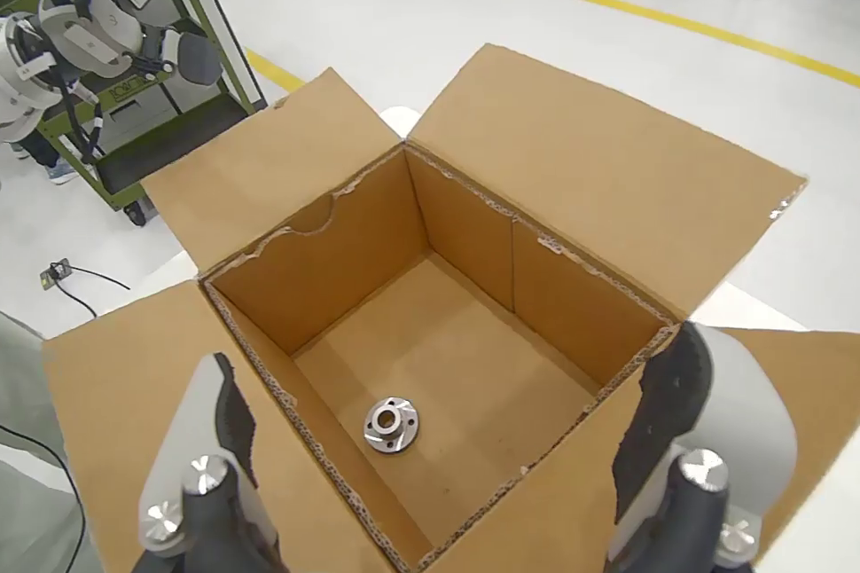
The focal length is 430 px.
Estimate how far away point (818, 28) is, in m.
1.803
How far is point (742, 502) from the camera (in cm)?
7.5
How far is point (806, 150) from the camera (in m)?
1.413
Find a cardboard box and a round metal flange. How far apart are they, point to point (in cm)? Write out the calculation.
Cardboard box: at (499, 268), depth ≈ 42.3 cm
Round metal flange: at (393, 420), depth ≈ 43.0 cm
Difference across the image ≈ 18.7 cm
Depth difference = 43.0 - 42.3 = 0.7 cm
Straight-line distance = √(difference across the image² + depth difference²) = √(18.7² + 0.7²) = 18.7 cm
